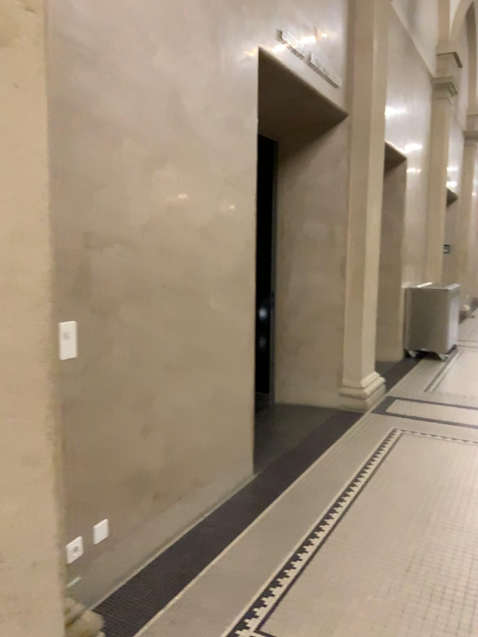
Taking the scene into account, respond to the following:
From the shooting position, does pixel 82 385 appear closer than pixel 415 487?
Yes

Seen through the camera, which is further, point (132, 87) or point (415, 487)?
point (415, 487)

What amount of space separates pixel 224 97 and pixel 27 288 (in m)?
1.99

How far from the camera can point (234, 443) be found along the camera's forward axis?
3.40m

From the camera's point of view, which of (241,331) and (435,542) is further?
(241,331)

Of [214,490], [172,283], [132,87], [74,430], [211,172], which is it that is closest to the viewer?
[74,430]

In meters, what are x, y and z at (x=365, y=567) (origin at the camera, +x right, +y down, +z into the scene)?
(0.60, 1.20, 2.56)

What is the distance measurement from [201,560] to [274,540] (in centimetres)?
40

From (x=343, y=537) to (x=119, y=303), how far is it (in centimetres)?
169

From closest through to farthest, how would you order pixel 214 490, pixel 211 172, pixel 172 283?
pixel 172 283
pixel 211 172
pixel 214 490

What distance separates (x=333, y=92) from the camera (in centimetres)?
447

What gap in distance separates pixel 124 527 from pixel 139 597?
0.99ft

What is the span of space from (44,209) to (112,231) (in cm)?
76

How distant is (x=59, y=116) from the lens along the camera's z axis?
1.96 m

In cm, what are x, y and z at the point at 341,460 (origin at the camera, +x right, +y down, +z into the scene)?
(73, 103, 384)

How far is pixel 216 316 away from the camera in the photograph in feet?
10.1

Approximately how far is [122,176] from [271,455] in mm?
2408

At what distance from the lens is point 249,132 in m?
3.26

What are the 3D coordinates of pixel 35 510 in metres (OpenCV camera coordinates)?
(-0.59, 0.55, 1.53)

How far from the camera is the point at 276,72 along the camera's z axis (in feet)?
11.9

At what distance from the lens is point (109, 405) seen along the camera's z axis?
7.60 ft

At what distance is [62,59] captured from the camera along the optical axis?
1.95 m

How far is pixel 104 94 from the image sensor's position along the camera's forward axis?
7.07ft
